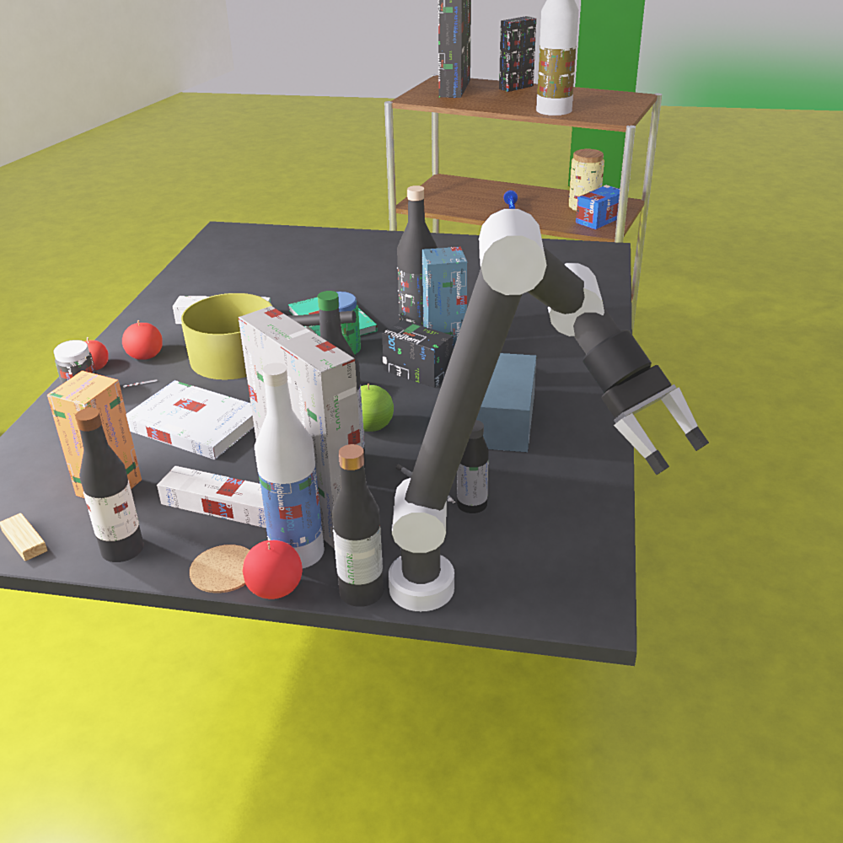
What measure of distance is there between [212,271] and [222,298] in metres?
0.346

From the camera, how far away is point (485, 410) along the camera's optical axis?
1478 millimetres

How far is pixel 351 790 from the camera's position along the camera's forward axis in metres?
1.726

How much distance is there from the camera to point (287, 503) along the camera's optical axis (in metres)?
1.225

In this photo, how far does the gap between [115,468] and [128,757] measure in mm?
821

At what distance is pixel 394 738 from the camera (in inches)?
71.65

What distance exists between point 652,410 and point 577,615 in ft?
5.461

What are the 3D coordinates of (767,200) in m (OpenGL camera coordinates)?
(1.558, 0.996, -4.180)

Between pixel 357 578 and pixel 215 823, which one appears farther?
pixel 215 823

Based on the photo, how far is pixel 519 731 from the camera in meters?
1.827

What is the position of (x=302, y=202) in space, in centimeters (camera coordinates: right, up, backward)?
(-54.8, 100.5, -426.6)

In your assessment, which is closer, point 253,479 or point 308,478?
point 308,478

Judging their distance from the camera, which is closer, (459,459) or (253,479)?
(459,459)

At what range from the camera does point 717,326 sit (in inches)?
125.91

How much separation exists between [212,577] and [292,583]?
13.0 cm

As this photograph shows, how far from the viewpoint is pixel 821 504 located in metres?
2.390

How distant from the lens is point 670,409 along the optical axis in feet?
3.767
